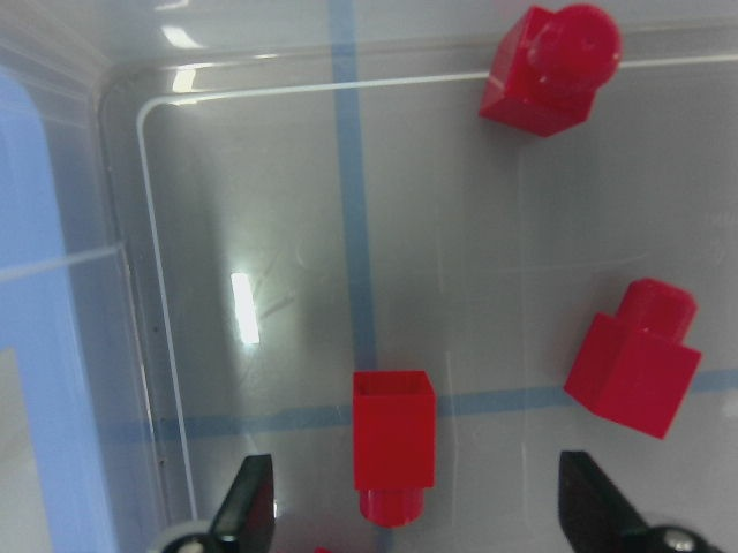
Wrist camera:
The red block seen at (634, 369) is how far from the camera?
[A] 104 mm
[B] 198 mm
[B]
Sanity check: how long is the red block seen at (634, 369) really?
[A] 37 mm
[B] 57 mm
[B]
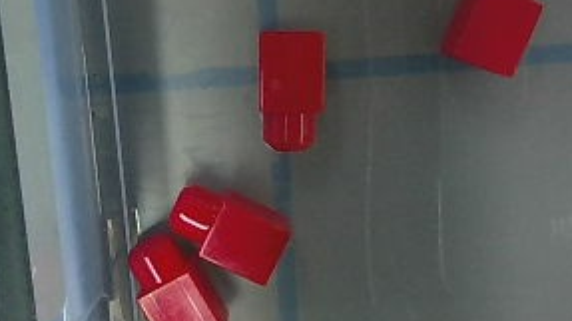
The red block seen at (242, 234) is how far from the camera?
[A] 2010 mm
[B] 439 mm
[C] 940 mm
[B]
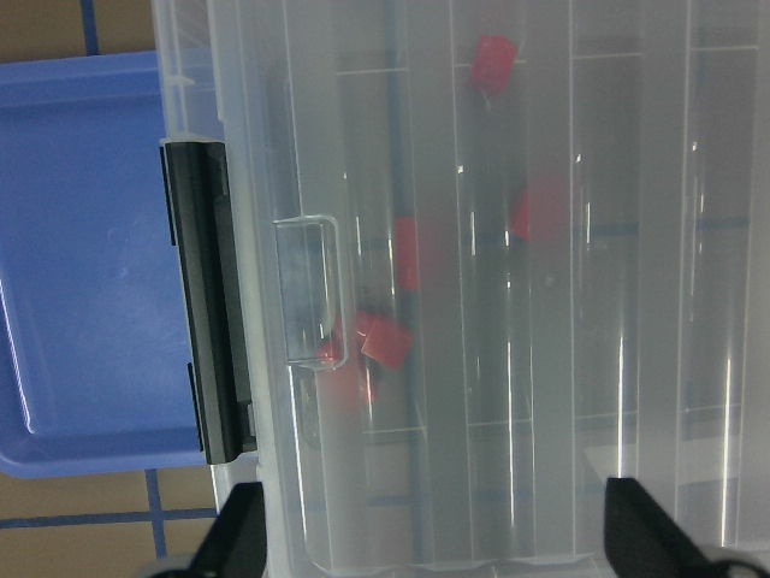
The red block seen at (496, 51) is how far from the camera?
[A] 830 mm
[B] 392 mm
[B]
